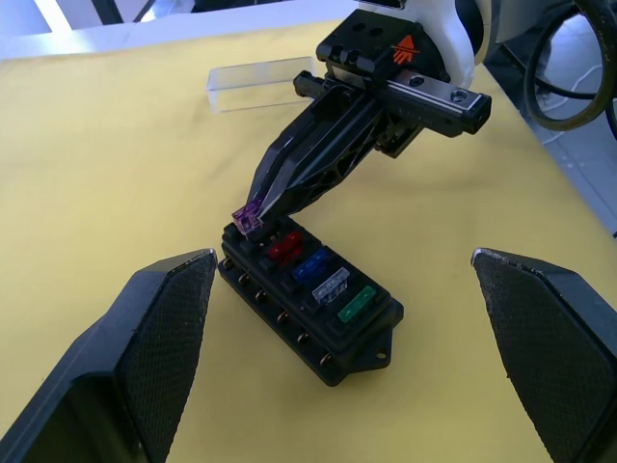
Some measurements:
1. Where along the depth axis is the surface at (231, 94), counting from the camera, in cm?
31.5
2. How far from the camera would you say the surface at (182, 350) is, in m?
0.078
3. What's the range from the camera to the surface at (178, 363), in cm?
7.6
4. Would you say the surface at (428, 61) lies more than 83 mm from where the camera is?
yes
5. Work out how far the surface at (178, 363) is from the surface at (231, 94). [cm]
28.0
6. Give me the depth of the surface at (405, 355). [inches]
6.6
